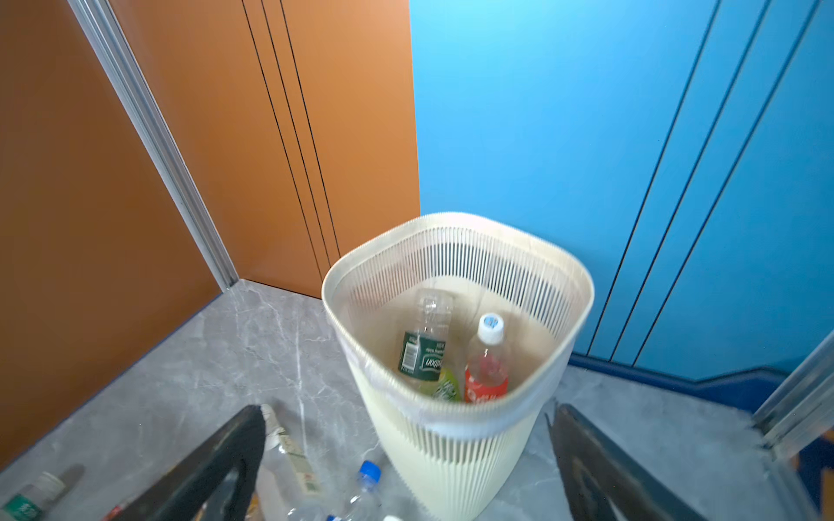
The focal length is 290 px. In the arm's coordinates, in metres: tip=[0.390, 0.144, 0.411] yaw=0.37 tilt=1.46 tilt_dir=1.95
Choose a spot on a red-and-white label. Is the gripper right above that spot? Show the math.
Red-and-white label: at (479, 393)
Spot straight below the gripper: below the picture
Error right in the picture ≈ 0.079 m
Error up in the picture ≈ 0.184 m
Picture right, in the arm's axes = (cos(yaw), sin(yaw)) = (cos(0.37), sin(0.37)) = (0.932, 0.362)
Picture up, in the arm's axes = (-sin(yaw), cos(yaw)) = (-0.362, 0.932)
Move = error right × picture right + error up × picture up = 0.079 × (0.932, 0.362) + 0.184 × (-0.362, 0.932) = (0.007, 0.200) m
New position = tip + move = (0.390, 0.144) + (0.007, 0.200) = (0.397, 0.344) m
Distance to move = √(0.007² + 0.200²) = 0.200 m
Lined up (within 0.02 m)? 0.200 ≥ 0.02, so no
